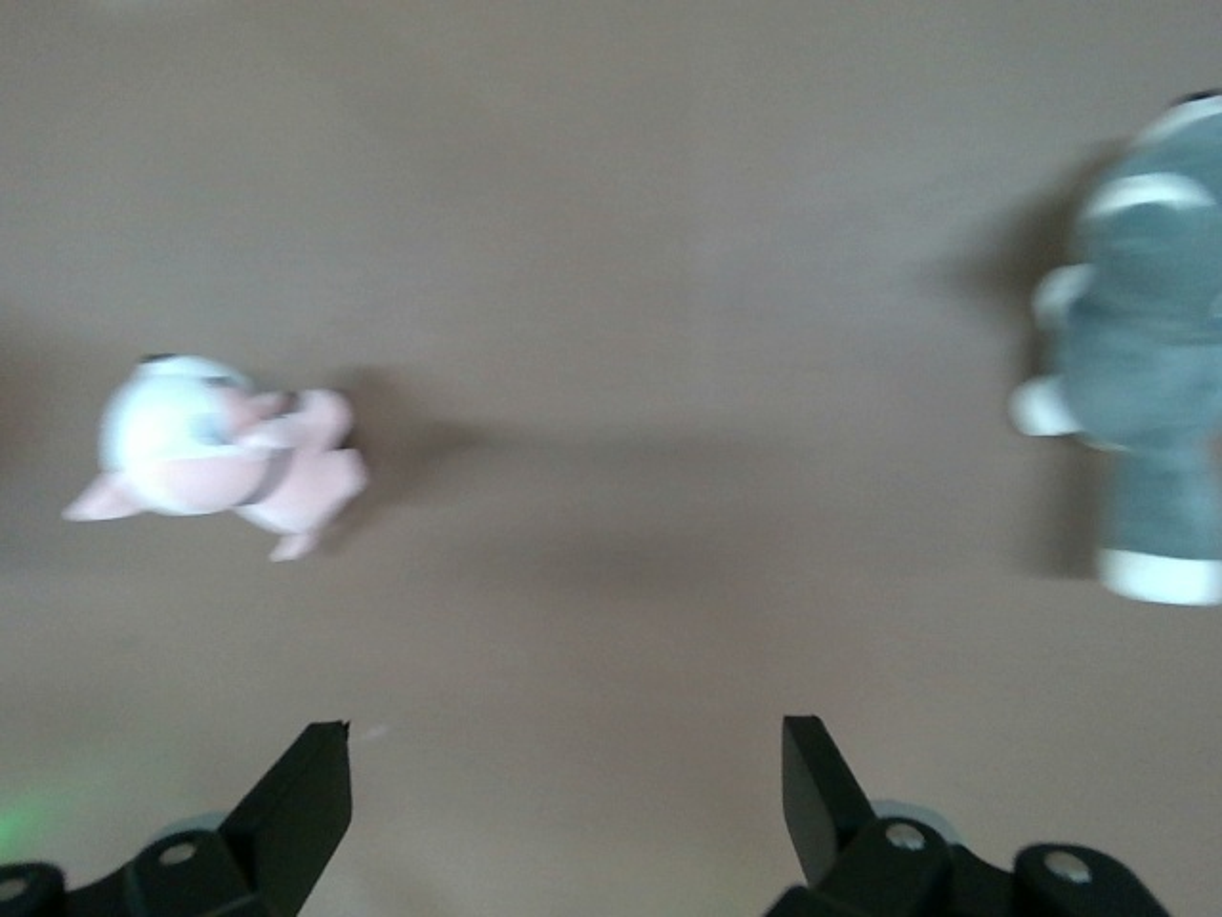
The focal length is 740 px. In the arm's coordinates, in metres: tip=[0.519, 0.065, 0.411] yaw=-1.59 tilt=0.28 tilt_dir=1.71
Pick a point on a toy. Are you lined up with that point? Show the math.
Toy: at (1131, 316)
Spot straight below the gripper: (744, 455)
Gap right in the picture ≈ 0.212 m
Gap up in the picture ≈ 0.096 m
Picture right, in the arm's axes = (cos(yaw), sin(yaw)) = (cos(-1.59), sin(-1.59)) = (-0.019, -1.000)
Picture up, in the arm's axes = (-sin(yaw), cos(yaw)) = (1.000, -0.019)
Move = gap right × picture right + gap up × picture up = 0.212 × (-0.019, -1.000) + 0.096 × (1.000, -0.019) = (0.092, -0.214) m
New position = tip + move = (0.519, 0.065) + (0.092, -0.214) = (0.611, -0.149) m
Distance to move = √(0.092² + (-0.214)²) = 0.233 m
Lined up (within 0.02 m)? 0.233 ≥ 0.02, so no
